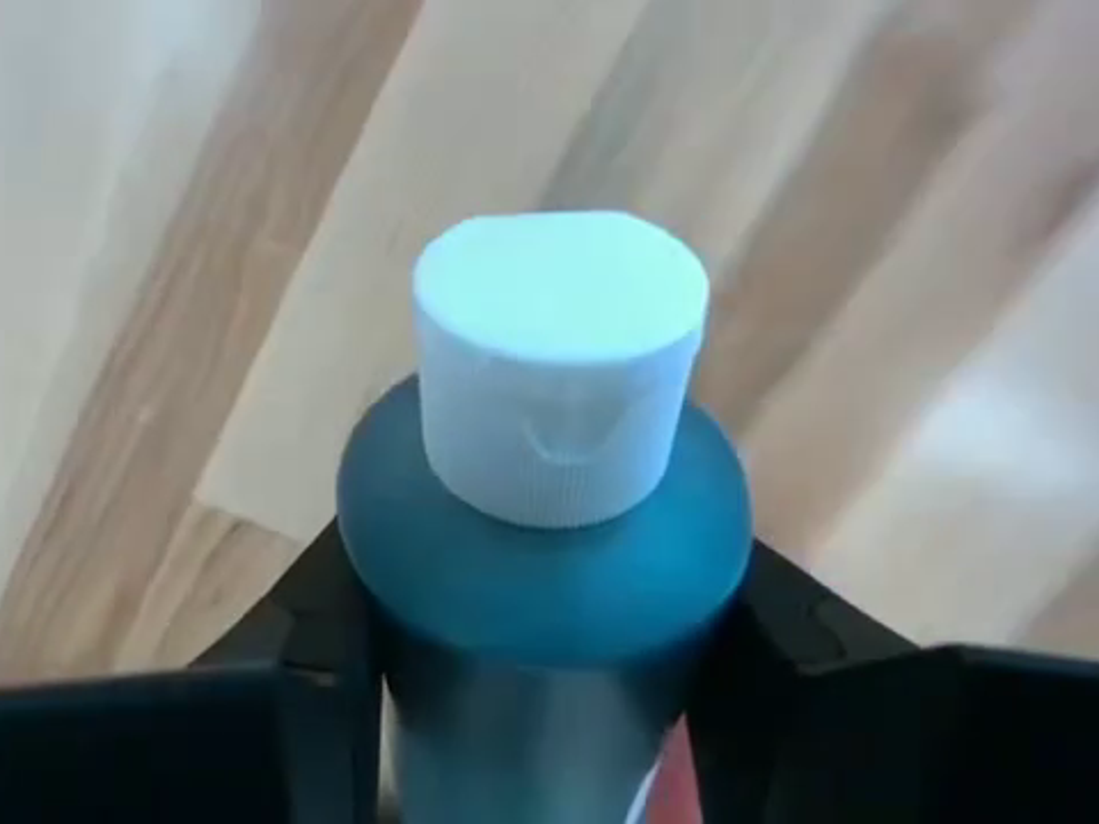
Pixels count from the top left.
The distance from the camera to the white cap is 0.069 meters.
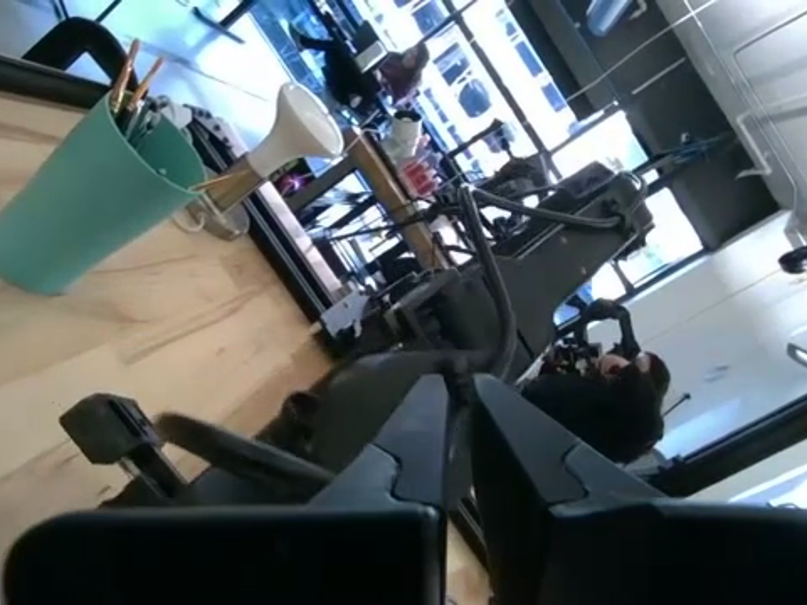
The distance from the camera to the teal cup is 0.313 meters.
